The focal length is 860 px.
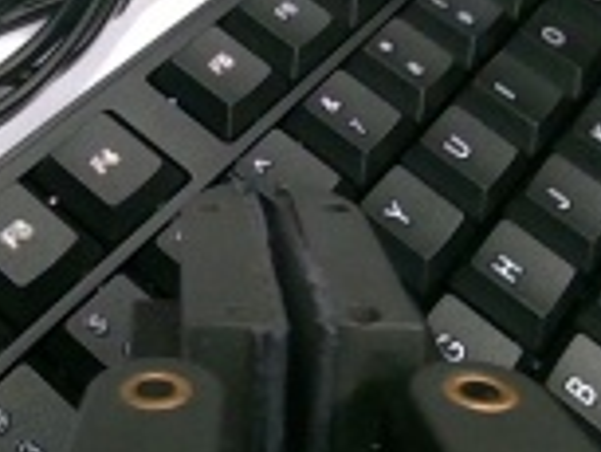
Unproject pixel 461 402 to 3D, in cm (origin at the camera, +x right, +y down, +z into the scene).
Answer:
(1.2, 1.4, 7.0)

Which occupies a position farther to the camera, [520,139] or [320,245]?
[520,139]

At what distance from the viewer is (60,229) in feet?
0.408

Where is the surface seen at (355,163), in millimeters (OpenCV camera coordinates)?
(9, -11, 147)

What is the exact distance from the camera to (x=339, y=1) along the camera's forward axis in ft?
0.543

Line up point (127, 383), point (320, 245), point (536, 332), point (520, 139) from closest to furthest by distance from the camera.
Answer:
point (127, 383) → point (320, 245) → point (536, 332) → point (520, 139)

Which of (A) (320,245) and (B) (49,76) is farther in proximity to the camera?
(B) (49,76)

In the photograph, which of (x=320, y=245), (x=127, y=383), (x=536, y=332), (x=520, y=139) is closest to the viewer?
(x=127, y=383)

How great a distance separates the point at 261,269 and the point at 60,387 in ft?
0.150

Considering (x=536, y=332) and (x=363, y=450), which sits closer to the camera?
(x=363, y=450)

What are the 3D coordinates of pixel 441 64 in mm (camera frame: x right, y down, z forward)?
(25, -30, 161)

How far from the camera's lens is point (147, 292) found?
0.127 metres

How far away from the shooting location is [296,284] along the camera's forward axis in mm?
86

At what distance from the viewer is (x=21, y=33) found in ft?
0.551

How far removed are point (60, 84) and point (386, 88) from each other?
0.064 metres

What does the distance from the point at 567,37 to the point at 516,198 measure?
0.042 metres

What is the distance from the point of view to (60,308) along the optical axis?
122 millimetres

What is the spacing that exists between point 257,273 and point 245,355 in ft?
0.036

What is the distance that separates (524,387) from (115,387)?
33 millimetres

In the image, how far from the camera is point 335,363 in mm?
75

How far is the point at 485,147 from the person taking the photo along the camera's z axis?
154 mm

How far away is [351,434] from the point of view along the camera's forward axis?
7.7 cm

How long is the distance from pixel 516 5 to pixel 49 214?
0.345ft
